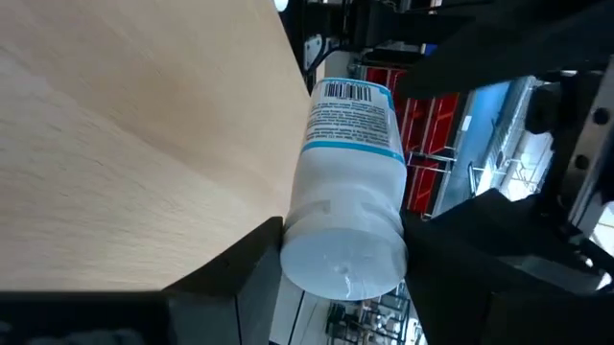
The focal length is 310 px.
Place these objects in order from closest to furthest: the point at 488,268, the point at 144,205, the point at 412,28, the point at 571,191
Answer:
the point at 488,268
the point at 144,205
the point at 571,191
the point at 412,28

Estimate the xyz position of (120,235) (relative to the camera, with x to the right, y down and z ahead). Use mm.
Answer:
(-66, 22, 109)

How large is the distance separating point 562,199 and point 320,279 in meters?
0.127

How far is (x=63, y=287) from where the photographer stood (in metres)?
0.092

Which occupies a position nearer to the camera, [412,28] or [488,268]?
[488,268]

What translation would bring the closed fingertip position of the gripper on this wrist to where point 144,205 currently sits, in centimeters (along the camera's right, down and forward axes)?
(-7.2, -0.6, 0.7)

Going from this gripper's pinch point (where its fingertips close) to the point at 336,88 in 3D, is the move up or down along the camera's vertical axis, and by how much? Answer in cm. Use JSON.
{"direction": "up", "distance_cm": 5.4}

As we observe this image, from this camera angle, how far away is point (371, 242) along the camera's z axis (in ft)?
0.282

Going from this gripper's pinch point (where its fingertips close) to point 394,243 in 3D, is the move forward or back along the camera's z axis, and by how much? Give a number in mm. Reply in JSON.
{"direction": "back", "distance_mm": 22}

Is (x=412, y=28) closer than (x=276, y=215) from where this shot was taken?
No

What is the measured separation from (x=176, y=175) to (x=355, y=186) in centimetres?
7.7

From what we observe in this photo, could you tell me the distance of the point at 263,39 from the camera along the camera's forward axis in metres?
0.174

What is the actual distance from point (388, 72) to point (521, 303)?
436.6cm

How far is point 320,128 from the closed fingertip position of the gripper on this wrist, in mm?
35

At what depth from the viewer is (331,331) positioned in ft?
18.109

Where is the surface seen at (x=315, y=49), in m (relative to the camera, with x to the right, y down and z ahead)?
(0.013, -0.225, 0.560)

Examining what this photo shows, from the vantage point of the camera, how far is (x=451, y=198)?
509.7 cm

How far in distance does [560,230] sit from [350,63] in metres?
4.215

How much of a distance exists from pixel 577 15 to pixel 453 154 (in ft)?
16.669

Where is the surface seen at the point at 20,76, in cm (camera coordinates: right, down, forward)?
(-6.8, -2.3, 7.2)

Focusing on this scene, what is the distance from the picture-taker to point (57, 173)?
8.4 cm

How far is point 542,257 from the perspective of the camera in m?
0.133

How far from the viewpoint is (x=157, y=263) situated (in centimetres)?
12.9

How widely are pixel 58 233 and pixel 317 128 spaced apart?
8.6 cm

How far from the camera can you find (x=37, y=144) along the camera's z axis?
78 millimetres

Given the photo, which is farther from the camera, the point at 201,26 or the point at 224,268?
the point at 201,26

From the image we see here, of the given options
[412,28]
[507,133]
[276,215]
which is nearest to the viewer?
[276,215]
